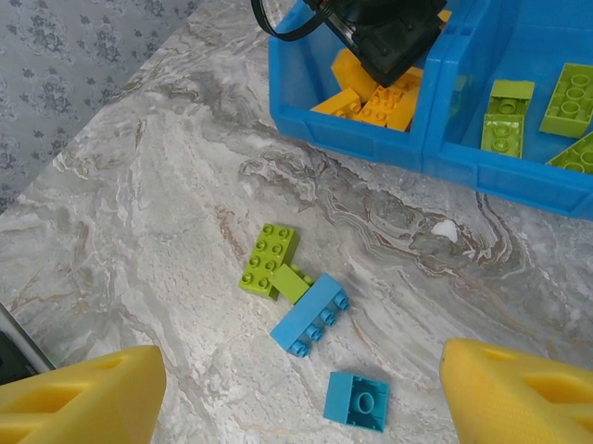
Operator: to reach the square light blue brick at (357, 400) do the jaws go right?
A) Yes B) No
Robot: A
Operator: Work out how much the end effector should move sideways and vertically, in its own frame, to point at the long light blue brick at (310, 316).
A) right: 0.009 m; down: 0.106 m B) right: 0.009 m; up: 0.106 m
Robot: A
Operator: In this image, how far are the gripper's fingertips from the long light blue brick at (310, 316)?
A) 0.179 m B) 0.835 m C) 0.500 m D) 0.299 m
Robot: A
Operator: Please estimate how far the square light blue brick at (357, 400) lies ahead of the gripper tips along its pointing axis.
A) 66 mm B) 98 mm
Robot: B
